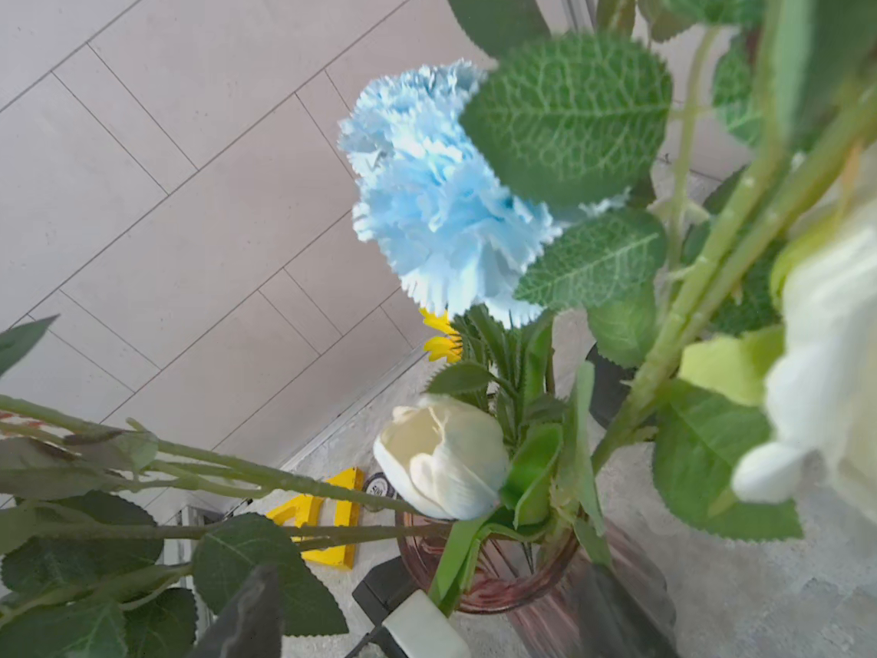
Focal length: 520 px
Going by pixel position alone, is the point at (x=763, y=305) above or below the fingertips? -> Above.
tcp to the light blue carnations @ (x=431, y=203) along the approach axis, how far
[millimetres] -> 54 mm.
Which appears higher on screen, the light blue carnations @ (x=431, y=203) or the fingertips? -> The light blue carnations @ (x=431, y=203).
